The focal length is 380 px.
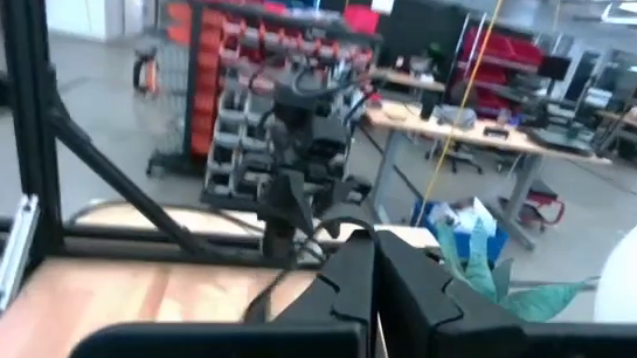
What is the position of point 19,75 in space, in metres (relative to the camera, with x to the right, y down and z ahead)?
(-0.371, -0.129, 0.480)

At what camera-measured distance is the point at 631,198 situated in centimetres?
420.8

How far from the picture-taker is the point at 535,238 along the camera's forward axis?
2872 millimetres

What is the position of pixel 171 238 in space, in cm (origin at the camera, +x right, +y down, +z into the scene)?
(-23.7, 9.5, 61.9)

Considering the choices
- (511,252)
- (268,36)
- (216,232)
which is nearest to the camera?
(216,232)

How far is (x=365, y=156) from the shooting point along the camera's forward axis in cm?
353.6

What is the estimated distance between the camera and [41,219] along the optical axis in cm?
56.3

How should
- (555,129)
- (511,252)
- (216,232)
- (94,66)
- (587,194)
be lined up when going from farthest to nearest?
(94,66)
(587,194)
(555,129)
(511,252)
(216,232)

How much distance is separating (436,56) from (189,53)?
3144 mm

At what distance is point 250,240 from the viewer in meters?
0.708

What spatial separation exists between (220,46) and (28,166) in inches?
73.23

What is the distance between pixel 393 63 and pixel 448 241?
14.674ft

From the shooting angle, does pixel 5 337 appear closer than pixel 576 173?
Yes

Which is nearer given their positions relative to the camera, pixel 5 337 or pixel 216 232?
pixel 5 337

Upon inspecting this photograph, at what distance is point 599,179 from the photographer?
4.664 m

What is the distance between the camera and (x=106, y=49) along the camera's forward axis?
561.0 cm

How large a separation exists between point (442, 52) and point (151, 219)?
446.7cm

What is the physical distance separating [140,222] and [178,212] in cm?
8.1

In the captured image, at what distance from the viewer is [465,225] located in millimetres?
2384

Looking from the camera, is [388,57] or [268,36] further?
[388,57]

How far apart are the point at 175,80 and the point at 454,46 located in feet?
10.663

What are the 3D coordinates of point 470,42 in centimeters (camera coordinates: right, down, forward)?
(165.0, -147.6, 401.2)

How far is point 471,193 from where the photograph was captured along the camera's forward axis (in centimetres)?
339.1
